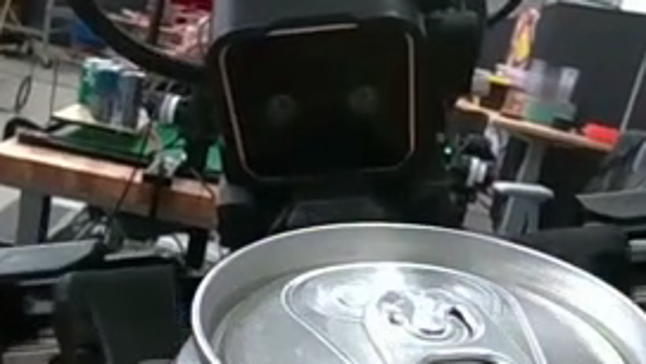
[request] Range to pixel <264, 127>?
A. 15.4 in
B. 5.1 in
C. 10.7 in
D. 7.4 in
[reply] D
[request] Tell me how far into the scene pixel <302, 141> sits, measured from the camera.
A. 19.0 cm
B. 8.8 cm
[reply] A
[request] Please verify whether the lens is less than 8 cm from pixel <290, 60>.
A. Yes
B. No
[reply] B
